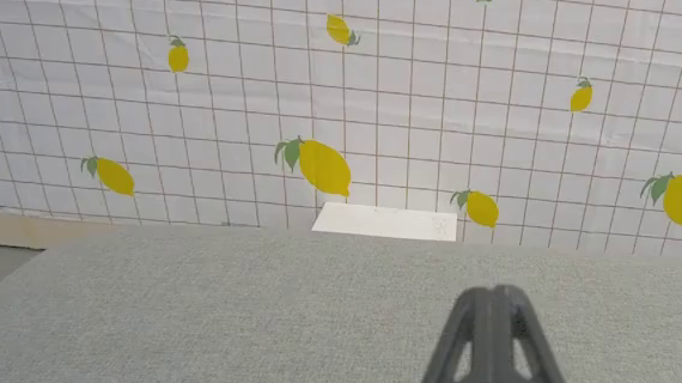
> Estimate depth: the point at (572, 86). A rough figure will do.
78cm
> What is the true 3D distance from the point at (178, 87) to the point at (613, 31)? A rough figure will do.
59cm
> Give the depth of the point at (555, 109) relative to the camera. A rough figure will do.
80cm
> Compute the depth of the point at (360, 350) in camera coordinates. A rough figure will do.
31cm
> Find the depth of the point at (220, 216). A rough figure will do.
98cm
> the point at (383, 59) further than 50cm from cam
yep
